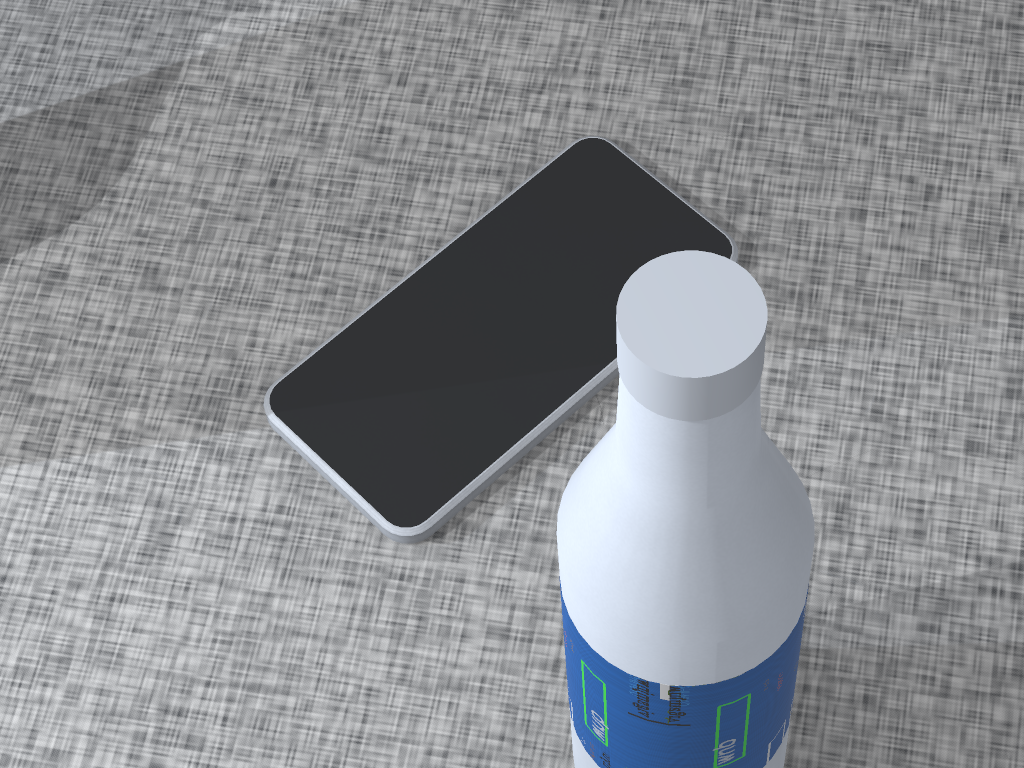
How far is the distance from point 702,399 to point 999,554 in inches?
9.96

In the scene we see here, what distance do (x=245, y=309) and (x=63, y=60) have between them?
0.410ft

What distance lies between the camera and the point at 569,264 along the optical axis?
2.410 ft

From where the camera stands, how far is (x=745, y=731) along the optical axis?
0.58 meters

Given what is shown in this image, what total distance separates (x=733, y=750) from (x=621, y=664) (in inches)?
2.26

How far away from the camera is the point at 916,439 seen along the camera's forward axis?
705 millimetres

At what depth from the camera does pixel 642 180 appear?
750 mm

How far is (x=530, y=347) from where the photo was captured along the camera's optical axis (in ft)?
2.36

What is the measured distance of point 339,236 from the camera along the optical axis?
754 mm

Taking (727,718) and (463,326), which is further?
(463,326)

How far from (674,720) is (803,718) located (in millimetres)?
109

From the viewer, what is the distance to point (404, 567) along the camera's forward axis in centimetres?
69.2

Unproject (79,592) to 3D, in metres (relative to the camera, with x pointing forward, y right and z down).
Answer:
(0.693, -0.129, 0.062)

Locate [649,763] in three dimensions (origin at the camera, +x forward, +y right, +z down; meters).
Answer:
(0.590, 0.035, 0.097)

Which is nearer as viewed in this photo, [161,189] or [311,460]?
[311,460]

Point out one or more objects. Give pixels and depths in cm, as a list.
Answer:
- bottle (685, 538): 50.3 cm

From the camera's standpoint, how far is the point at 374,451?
0.70 metres

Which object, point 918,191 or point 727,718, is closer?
point 727,718
